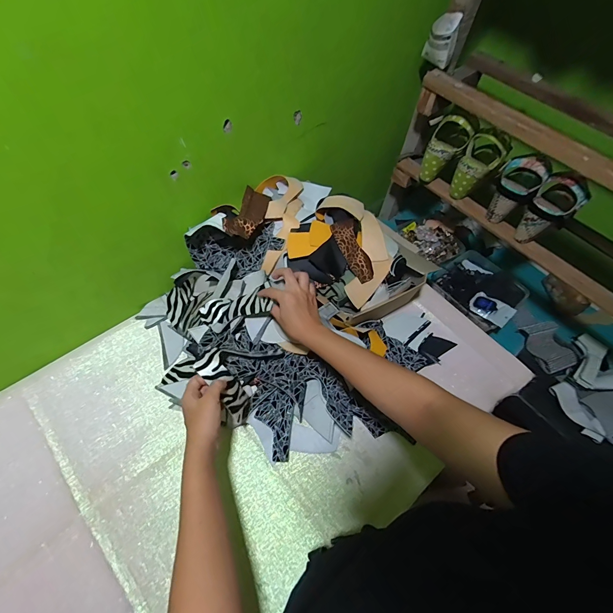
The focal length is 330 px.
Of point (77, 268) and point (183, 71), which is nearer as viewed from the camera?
point (183, 71)

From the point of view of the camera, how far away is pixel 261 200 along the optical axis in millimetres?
638

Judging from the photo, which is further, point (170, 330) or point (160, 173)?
point (170, 330)

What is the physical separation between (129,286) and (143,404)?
0.225 metres

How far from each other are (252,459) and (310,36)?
71.3 centimetres

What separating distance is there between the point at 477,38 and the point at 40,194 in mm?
1111

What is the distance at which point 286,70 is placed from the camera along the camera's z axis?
546 mm

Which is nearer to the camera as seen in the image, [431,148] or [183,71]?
[183,71]

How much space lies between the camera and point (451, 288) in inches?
34.35

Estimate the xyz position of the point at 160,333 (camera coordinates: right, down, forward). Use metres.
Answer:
(-0.294, 0.055, 0.660)

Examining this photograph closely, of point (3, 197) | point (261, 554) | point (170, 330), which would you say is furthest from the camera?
point (170, 330)

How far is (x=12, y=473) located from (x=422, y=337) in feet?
2.512

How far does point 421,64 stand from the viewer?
74.8cm

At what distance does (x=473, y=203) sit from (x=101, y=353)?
864 mm

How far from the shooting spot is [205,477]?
0.395 m

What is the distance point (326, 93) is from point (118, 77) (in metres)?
0.394

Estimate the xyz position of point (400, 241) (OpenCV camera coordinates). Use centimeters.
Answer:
(24.1, -16.8, 84.2)

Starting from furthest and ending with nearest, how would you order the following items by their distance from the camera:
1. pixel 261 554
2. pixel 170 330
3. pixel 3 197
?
pixel 170 330 → pixel 261 554 → pixel 3 197

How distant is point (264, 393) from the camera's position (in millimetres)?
578

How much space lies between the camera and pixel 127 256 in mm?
578

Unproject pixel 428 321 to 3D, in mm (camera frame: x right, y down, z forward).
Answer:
(265, 33, 712)

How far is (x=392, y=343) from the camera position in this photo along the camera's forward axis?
2.196 ft

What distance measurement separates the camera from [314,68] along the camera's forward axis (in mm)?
584
